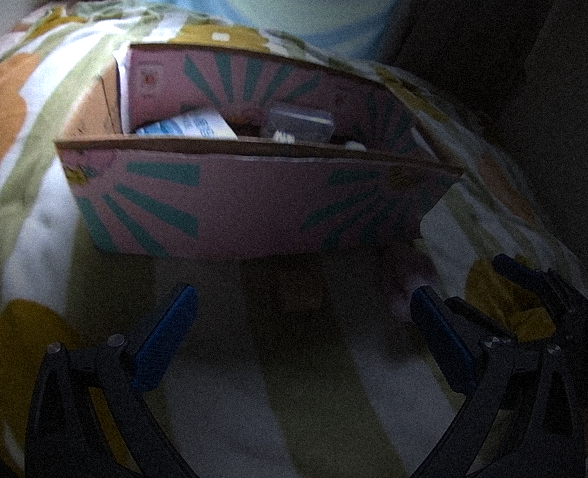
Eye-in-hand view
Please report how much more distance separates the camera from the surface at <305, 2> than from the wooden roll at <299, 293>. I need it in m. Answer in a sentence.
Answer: In this image, the surface at <305, 2> is behind the wooden roll at <299, 293> by roughly 0.524 m.
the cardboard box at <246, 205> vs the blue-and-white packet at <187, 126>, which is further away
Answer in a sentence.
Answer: Between the cardboard box at <246, 205> and the blue-and-white packet at <187, 126>, the more distant from the lens is the blue-and-white packet.
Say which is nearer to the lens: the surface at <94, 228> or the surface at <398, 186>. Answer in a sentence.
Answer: Of the surface at <94, 228> and the surface at <398, 186>, the one in front from the camera's view is the surface at <94, 228>.
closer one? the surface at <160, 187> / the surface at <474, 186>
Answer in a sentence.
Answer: Of the two, the surface at <160, 187> and the surface at <474, 186>, the one nearest the camera is the surface at <160, 187>.
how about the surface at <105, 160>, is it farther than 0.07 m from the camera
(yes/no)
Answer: Yes.
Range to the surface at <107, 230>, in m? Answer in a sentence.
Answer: From the viewpoint of this photo, the surface at <107, 230> is 0.141 m away.
